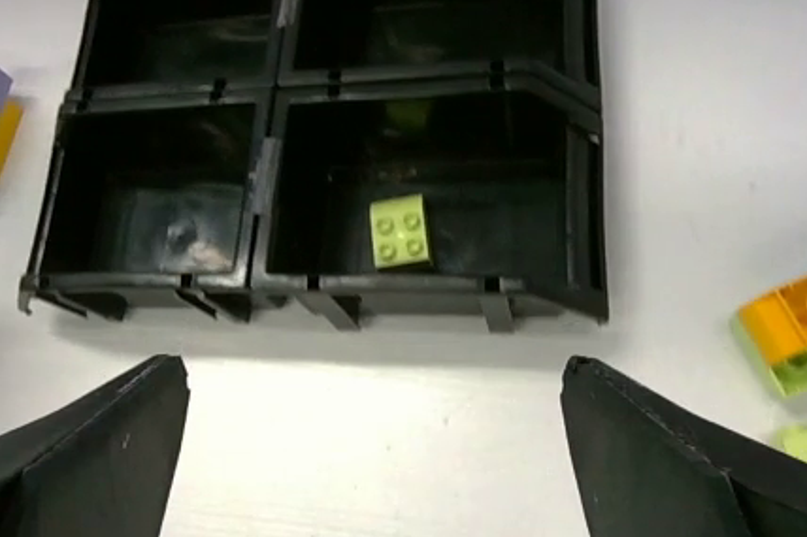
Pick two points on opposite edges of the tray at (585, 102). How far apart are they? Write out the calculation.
True span ≈ 32.0 cm
Opposite edges: (59, 113), (600, 113)
Span in the image = 600 − 59 = 541 px
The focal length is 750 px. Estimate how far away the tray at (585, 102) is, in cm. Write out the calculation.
Distance = focal length × true span ÷ span in the image = 750 × 32.0 ÷ 541 = 44.4 cm
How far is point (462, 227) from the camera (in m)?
0.45
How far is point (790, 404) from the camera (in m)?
0.38
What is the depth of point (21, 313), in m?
0.50
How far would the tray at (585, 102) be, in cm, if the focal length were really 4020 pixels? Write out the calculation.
Distance = focal length × true span ÷ span in the image = 4020 × 32.0 ÷ 541 = 237.8 cm
